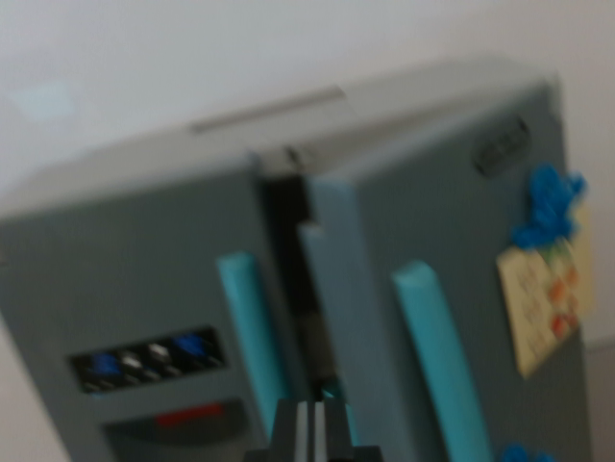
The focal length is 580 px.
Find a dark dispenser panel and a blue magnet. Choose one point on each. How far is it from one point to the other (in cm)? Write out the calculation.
Dark dispenser panel: at (149, 361), depth ≈ 31.7 cm
Blue magnet: at (548, 207), depth ≈ 30.0 cm
Gap across the image ≈ 22.3 cm
Depth gap = 31.7 - 30.0 = 1.7 cm
Distance = sqrt(gap across the image^2 + depth gap^2) = sqrt(22.3^2 + 1.7^2) = 22.4 cm
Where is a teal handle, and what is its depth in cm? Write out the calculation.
Position in the image: (247, 332)
Edges: (240, 349), (277, 339)
Apparent size = sqrt((277 - 240)^2 + (349 - 339)^2) = 38 px
Physical size ≈ 2.0 cm
Distance = focal length * physical size / apparent size = 580 * 2.0 / 38 = 30.5 cm
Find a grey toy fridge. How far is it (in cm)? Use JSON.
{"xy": [144, 269], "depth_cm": 30.0}
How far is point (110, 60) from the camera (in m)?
0.468
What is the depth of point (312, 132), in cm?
31.8
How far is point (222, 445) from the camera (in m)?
0.380
